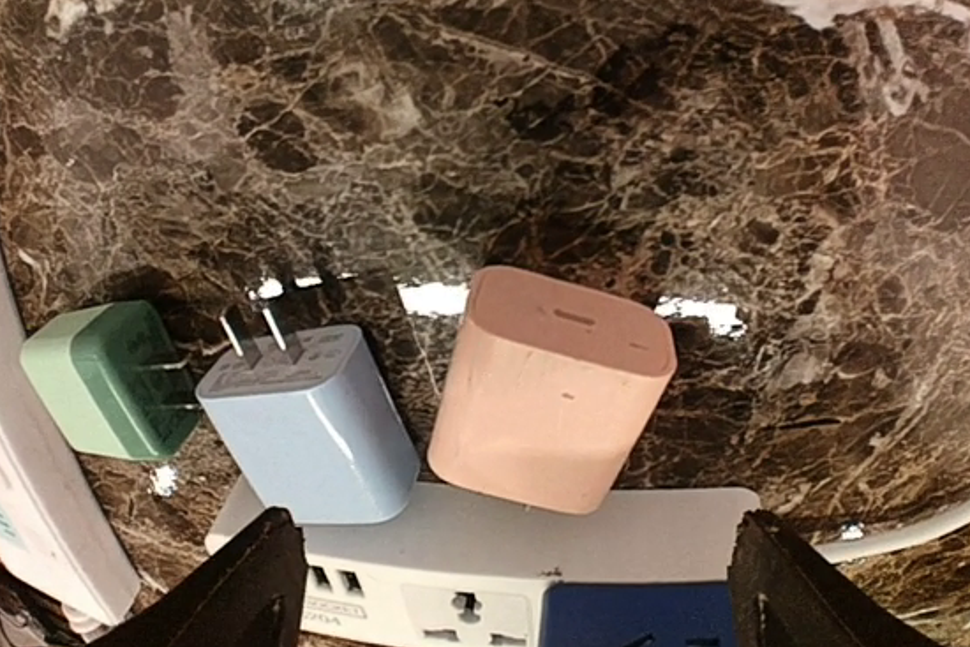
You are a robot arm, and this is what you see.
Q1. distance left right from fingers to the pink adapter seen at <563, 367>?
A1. right by 0.008 meters

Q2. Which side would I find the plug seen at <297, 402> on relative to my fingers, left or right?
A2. left

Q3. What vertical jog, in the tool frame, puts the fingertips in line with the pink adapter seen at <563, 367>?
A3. up by 0.020 meters

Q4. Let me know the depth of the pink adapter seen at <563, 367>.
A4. 0.107 meters

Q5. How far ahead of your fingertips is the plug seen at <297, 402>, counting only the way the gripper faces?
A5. 0.031 meters

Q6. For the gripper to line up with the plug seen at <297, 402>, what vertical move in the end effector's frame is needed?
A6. up by 0.005 meters

